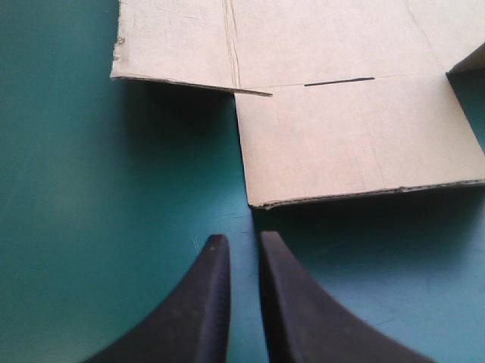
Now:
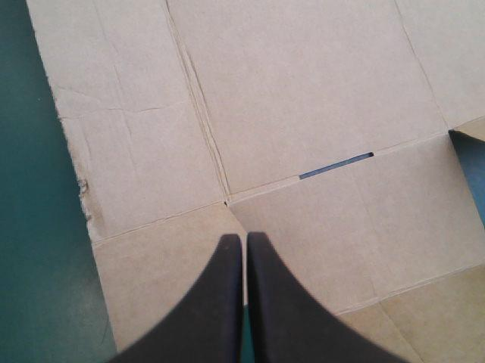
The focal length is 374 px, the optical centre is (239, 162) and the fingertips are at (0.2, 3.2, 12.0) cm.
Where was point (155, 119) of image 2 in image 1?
[192, 23]
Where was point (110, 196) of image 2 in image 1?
[139, 51]
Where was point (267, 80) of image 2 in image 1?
[290, 23]
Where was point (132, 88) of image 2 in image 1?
[181, 3]
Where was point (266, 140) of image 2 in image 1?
[280, 58]
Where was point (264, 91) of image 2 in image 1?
[286, 29]
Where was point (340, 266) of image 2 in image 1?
[331, 156]
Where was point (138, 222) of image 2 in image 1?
[155, 73]
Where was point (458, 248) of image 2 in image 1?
[455, 163]
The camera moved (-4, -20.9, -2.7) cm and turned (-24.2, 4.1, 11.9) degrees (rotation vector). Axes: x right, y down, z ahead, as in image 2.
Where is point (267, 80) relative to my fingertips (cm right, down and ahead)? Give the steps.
Match in image 1: (290, 23)
Lens distortion: small
Corrected for the turn = (290, 23) rotated by (24.2, -4.1, -11.9) degrees = (216, -212)
Parallax in y = -212 − 80 = -292 px
Pixels from centre = -212 − 162 = -374 px
Depth = (focal length × move down − pixels from centre × move ahead) / parallax = (374 × (-20.9) − (-374) × (-2.7)) / (-292) = (-7816.6 − 1009.8) / (-292) = -8826.4 / (-292) = 30.2 cm
Right of the camera = (x − centre x) × depth / focal length = (267 − 239) × 30.2 / 374 = 2.3 cm
Down from the camera = (y − centre y) × depth / focal length = (80 − 162) × 30.2 / 374 = -6.6 cm
From the fingertips = (right, down, depth) − fingertips = (2.3, -6.6, 30.2) − (0.2, 3.2, 12.0) = (2.1, -9.8, 18.2) cm
Between the fingers? no
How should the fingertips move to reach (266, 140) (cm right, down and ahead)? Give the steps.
Match in image 1: (280, 58)
Lens distortion: small
Corrected for the turn = (280, 58) rotated by (24.2, -4.1, -11.9) degrees = (213, -152)
Parallax in y = -152 − 140 = -292 px
Pixels from centre = -152 − 162 = -314 px
Depth = (focal length × move down − pixels from centre × move ahead) / parallax = (374 × (-20.9) − (-314) × (-2.7)) / (-292) = (-7816.6 − 847.8) / (-292) = -8664.4 / (-292) = 29.7 cm
Right of the camera = (x − centre x) × depth / focal length = (266 − 239) × 29.7 / 374 = 2.1 cm
Down from the camera = (y − centre y) × depth / focal length = (140 − 162) × 29.7 / 374 = -1.7 cm
From the fingertips = (right, down, depth) − fingertips = (2.1, -1.7, 29.7) − (0.2, 3.2, 12.0) = (1.9, -4.9, 17.7) cm
Between the fingers? no
